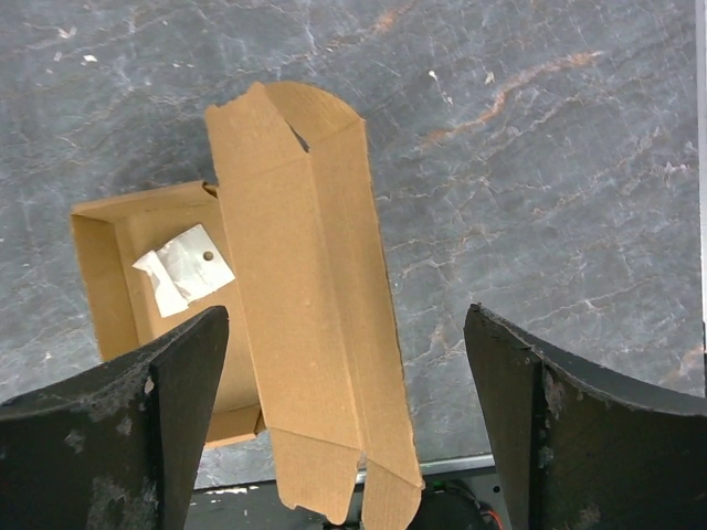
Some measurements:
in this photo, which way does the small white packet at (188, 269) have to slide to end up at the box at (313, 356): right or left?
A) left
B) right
B
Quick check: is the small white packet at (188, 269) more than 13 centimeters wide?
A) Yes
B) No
B
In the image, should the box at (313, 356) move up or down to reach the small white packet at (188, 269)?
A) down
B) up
B
